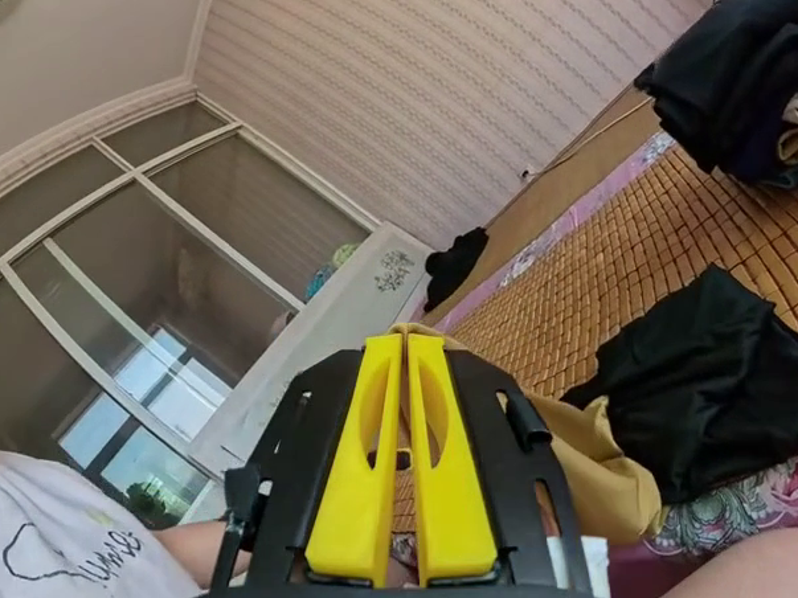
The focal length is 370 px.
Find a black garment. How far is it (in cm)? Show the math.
Position in the image: (449, 267)
Edge pixels: (429, 286), (485, 230)
Apparent size = sqrt((485 - 429)**2 + (286 - 230)**2) = 79 px
Actual size ~ 40.6 cm
Distance = focal length * actual size / apparent size = 370 * 40.6 / 79 = 190.2 cm
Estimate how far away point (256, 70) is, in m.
1.883
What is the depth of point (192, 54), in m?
1.877
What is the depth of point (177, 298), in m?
1.602
